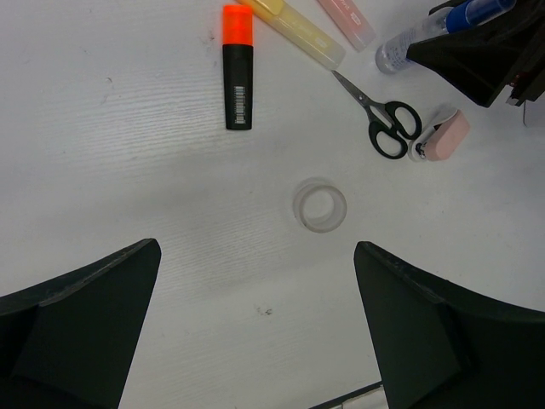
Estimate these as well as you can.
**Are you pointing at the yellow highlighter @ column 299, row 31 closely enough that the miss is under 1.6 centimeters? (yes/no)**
no

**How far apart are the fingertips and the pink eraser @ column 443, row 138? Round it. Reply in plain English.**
27 centimeters from the fingertips.

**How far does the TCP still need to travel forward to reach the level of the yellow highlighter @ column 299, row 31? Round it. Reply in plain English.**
About 24 centimeters.

